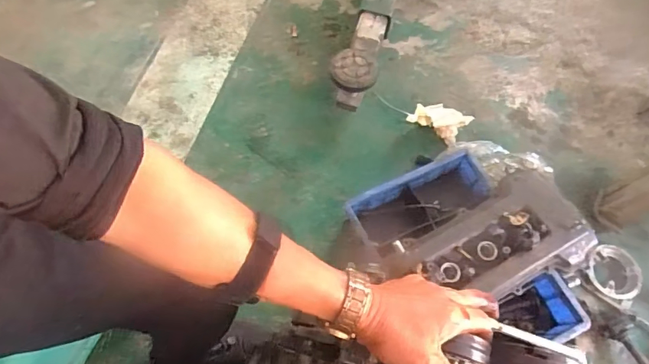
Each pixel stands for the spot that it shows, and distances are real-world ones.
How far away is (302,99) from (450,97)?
0.403 metres

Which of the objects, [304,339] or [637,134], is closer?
[304,339]

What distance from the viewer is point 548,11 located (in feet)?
4.535

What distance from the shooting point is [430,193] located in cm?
101.7

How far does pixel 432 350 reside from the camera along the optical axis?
364 mm

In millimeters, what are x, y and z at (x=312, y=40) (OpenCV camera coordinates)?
(-35, -414, 1313)

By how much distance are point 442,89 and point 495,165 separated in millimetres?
288

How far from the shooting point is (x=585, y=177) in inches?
44.03

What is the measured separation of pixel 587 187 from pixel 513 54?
17.30 inches

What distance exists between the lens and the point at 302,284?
35.2cm

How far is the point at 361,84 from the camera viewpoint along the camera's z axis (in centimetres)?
104.5

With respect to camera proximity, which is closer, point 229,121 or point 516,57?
point 229,121

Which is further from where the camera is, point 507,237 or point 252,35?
point 252,35

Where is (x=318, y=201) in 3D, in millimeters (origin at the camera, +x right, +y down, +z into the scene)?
(-14, 46, 1066)

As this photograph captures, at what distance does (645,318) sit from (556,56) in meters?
0.735

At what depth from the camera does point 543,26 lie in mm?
1346

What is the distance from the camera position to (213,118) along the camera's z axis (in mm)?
1158

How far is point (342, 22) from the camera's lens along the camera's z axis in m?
1.327

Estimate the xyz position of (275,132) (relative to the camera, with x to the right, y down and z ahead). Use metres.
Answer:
(-0.127, -0.129, 1.173)

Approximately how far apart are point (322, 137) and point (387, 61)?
1.020 ft

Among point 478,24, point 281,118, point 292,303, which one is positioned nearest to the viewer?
point 292,303

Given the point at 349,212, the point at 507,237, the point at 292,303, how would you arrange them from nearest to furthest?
1. the point at 292,303
2. the point at 507,237
3. the point at 349,212

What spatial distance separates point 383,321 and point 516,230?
1.934 feet
